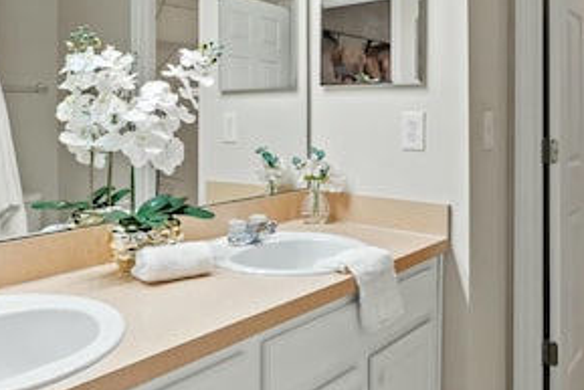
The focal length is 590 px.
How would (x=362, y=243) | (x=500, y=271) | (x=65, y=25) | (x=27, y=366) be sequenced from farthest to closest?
(x=500, y=271) > (x=362, y=243) > (x=65, y=25) > (x=27, y=366)

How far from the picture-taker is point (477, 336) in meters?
1.97

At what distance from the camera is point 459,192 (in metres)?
1.85

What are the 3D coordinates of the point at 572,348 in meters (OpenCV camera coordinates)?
(1.07, 0.57, 2.37)

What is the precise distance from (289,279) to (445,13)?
3.27 ft

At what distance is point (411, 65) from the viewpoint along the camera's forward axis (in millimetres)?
1904

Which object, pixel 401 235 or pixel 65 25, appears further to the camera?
pixel 401 235

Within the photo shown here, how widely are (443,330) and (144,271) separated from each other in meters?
1.01

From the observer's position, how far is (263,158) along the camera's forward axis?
206 cm

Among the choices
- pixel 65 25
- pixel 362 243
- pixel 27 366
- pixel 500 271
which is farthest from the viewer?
pixel 500 271

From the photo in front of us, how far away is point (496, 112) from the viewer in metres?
2.00

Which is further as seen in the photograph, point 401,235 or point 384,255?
point 401,235

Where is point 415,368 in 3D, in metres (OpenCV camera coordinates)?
(0.35, 0.49, 1.79)

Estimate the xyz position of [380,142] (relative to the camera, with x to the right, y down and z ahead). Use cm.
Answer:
(30, -18, 201)

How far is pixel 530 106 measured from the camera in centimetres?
206

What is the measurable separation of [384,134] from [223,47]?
24.2 inches

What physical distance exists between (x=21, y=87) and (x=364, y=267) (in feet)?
3.01

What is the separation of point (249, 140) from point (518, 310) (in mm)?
1118

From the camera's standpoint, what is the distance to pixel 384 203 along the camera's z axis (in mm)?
2006

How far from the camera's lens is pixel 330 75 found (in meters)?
2.11

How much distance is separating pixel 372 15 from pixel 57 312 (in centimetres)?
138

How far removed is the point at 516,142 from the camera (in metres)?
2.09

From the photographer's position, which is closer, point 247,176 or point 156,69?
point 156,69
